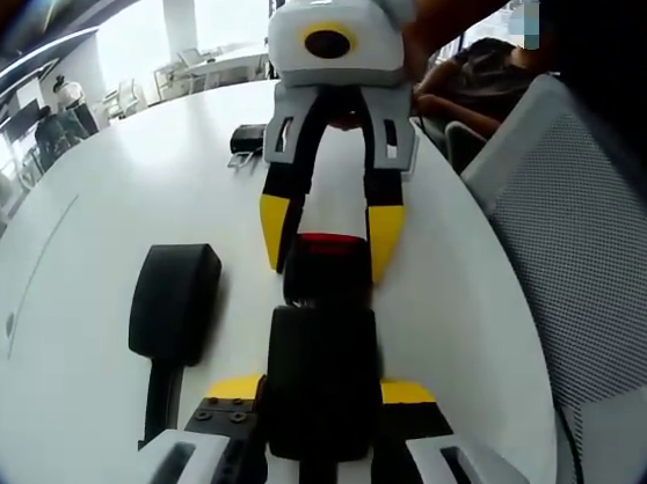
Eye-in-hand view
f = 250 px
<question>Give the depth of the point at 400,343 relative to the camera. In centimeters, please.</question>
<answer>About 13.3 cm.</answer>
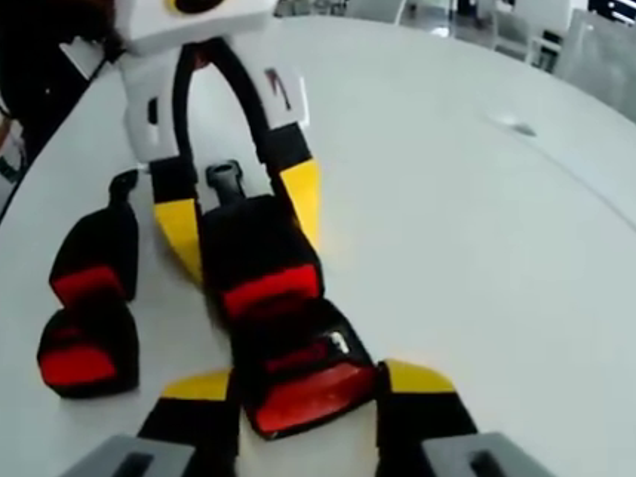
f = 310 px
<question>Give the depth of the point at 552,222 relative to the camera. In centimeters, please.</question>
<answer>About 19.5 cm.</answer>
